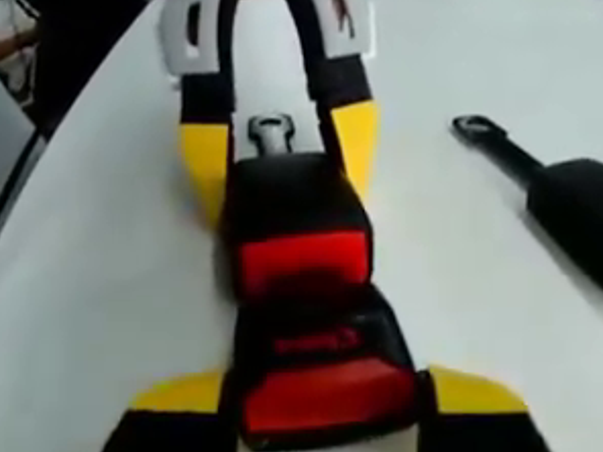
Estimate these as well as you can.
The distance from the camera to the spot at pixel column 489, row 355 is 13 centimeters.
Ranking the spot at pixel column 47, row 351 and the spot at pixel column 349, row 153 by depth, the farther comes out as the spot at pixel column 349, row 153.
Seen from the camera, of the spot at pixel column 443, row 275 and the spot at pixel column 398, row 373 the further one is the spot at pixel column 443, row 275.
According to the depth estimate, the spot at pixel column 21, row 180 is 24 centimeters from the camera.
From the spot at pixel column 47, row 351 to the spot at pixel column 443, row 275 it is 16 centimeters.
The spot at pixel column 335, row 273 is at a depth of 14 centimeters.
